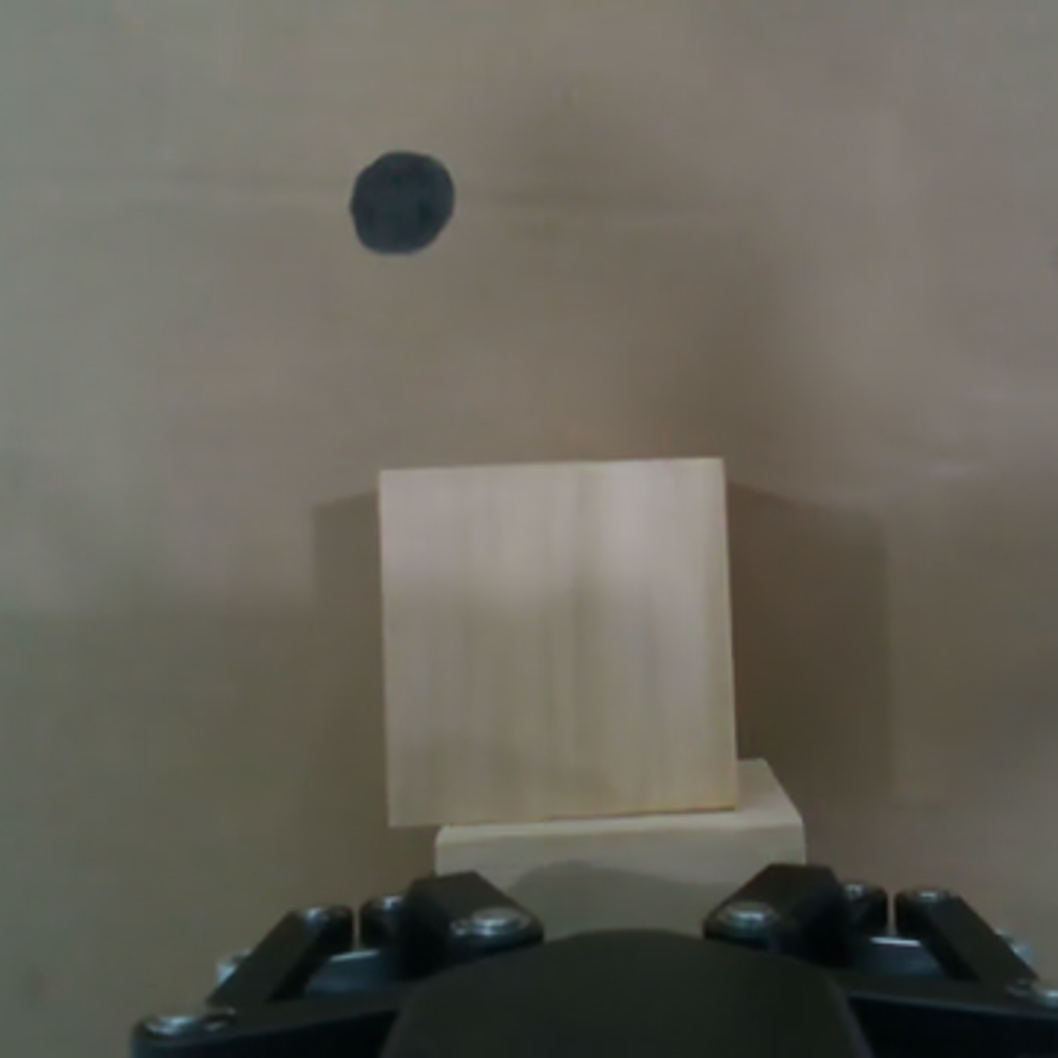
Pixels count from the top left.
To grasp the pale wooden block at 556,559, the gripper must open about 5.0 cm.
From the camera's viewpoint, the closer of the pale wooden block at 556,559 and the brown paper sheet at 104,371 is the pale wooden block.
